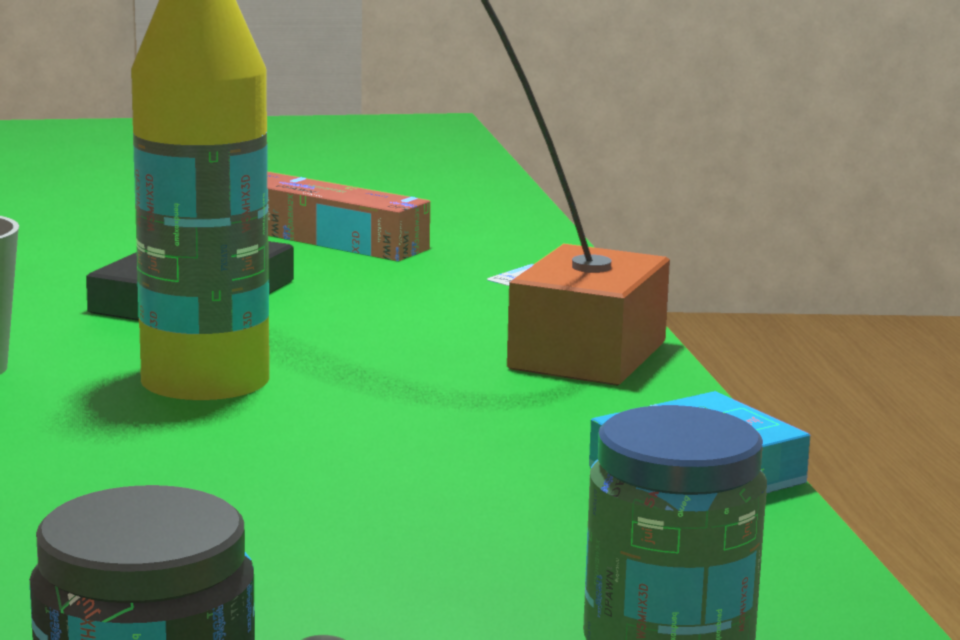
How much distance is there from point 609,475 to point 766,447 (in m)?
0.21

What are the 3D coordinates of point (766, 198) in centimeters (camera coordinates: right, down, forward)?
(60.0, -25.4, 401.8)

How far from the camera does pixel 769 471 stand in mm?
990

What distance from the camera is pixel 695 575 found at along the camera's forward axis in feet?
2.56

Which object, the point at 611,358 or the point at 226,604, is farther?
the point at 611,358

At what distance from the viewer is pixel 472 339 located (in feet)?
4.03

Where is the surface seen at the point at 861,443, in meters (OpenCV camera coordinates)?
(0.670, 0.217, 3.370)

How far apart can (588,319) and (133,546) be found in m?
0.51

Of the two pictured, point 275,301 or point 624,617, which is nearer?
point 624,617

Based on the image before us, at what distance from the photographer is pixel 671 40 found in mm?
3912

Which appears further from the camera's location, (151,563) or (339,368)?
(339,368)

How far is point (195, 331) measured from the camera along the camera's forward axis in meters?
1.10

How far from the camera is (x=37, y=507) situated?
95.5 centimetres

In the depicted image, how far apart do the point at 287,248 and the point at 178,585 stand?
26.70 inches

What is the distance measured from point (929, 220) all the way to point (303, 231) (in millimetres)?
2826

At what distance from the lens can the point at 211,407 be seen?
109.7 centimetres

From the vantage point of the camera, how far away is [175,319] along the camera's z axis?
109.5cm
